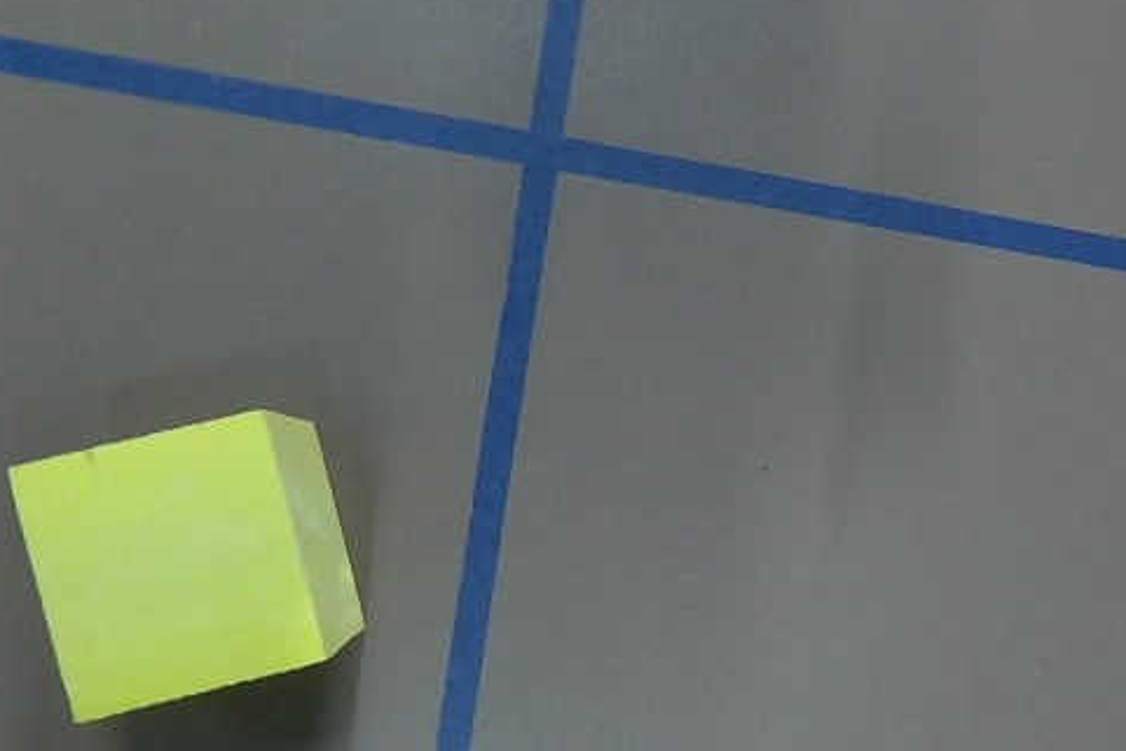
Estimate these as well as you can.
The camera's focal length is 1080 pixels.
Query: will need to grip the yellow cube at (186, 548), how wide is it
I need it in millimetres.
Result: About 76 mm.
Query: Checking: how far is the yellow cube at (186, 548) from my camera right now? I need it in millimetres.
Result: About 255 mm.
